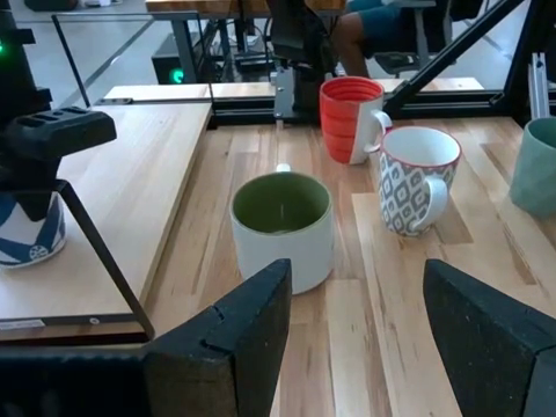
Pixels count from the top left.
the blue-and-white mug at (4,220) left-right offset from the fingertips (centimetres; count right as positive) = -26.8
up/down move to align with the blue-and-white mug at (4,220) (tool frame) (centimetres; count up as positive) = -5.1
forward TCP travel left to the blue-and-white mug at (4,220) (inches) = 6.9
